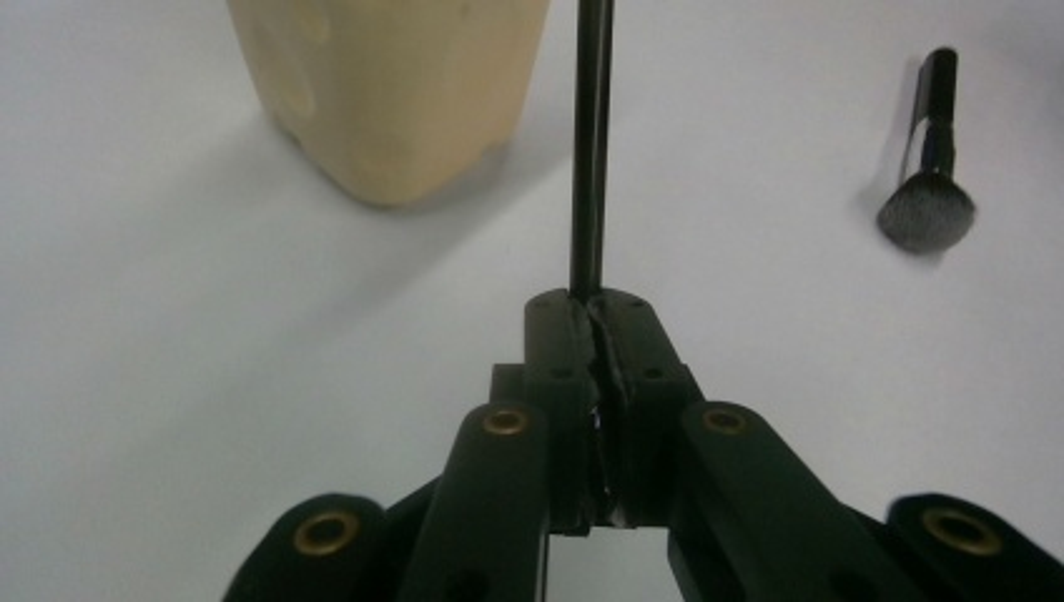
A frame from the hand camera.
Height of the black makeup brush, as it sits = 26 mm
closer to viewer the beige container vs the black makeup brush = the beige container
